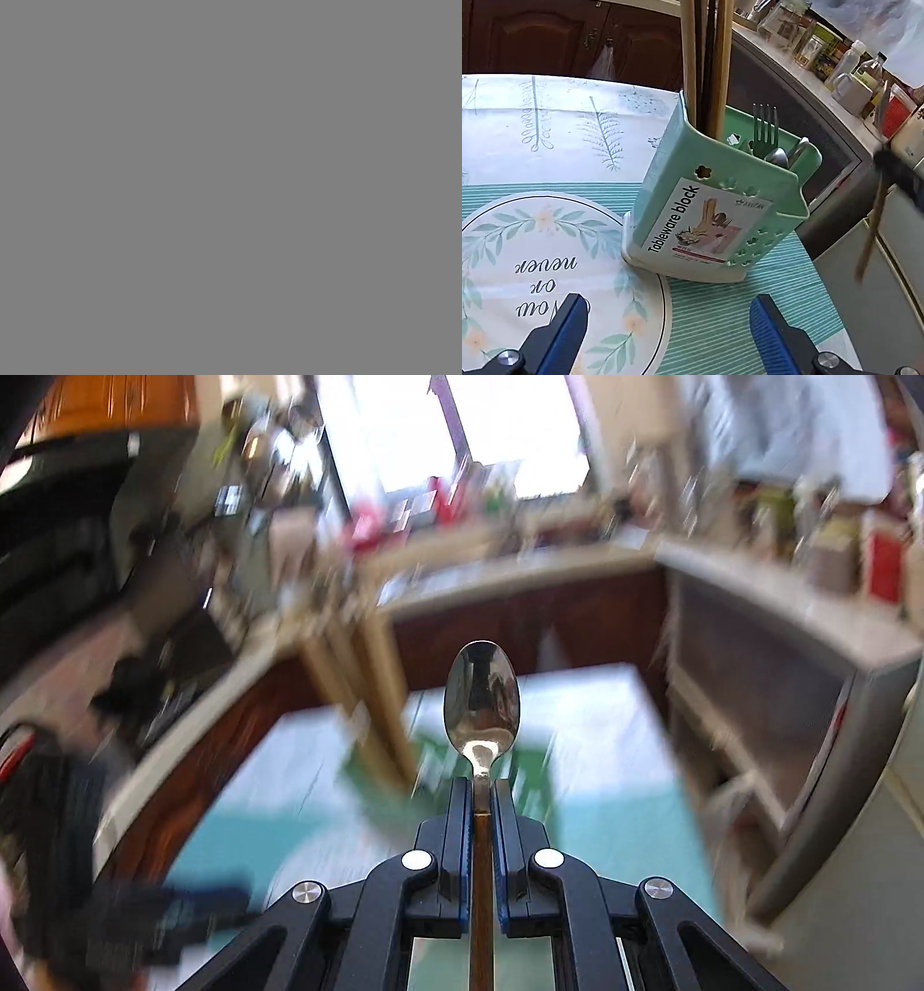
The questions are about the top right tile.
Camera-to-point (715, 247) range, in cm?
Approximately 23.9 centimetres.
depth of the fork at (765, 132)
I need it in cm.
Approximately 23.9 centimetres.
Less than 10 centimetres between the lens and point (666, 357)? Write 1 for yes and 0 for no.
0
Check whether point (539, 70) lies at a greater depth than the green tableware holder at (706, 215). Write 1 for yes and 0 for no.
1
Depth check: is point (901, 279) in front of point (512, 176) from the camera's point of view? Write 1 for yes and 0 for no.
0
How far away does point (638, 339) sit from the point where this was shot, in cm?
Approximately 21.4 centimetres.
